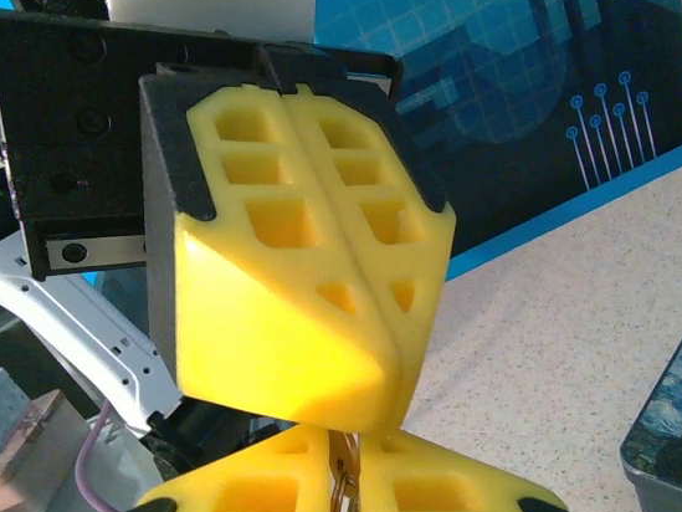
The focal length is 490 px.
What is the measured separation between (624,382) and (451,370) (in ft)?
0.55

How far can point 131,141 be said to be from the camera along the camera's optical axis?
11.0 cm

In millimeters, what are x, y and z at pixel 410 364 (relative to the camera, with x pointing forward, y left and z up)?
(69, -10, -15)

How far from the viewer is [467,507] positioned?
2.61 inches

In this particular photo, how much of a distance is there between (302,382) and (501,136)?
715 mm

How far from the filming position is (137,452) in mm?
643

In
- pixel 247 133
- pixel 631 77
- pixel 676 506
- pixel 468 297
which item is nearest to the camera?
pixel 247 133

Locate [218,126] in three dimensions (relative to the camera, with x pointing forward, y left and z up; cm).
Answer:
(8.7, 2.2, 2.3)

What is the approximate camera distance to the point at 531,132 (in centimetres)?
71.9

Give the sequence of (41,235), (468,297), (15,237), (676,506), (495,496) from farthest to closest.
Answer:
(468,297) → (15,237) → (676,506) → (41,235) → (495,496)

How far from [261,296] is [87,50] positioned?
6.8 centimetres

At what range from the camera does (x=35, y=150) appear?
0.338 ft

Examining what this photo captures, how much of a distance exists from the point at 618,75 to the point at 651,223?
0.24 meters

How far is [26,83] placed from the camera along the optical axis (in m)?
0.10

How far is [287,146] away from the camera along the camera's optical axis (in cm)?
8.6

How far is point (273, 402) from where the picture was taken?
7.4 cm

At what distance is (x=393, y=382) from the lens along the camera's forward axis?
0.07 meters

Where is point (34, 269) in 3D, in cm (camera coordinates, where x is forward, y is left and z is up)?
(12.4, 7.9, -0.3)

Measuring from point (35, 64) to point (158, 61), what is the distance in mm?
23

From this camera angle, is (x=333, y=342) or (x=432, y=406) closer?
(x=333, y=342)

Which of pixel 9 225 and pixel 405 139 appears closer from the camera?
pixel 405 139

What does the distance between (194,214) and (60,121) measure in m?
0.05

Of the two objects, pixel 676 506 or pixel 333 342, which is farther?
pixel 676 506
